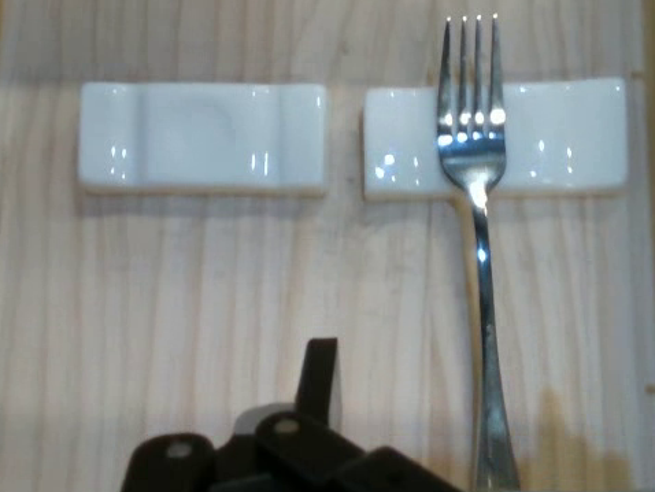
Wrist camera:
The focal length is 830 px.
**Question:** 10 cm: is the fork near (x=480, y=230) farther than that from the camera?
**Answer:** yes

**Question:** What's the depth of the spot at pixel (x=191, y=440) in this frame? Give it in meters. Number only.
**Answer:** 0.127

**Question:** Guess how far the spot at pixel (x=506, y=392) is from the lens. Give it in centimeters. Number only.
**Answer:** 32.6

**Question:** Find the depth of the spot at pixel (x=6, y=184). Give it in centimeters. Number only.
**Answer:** 37.4

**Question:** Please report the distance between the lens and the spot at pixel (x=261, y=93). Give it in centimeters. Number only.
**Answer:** 34.2

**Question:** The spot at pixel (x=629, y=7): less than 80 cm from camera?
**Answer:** yes

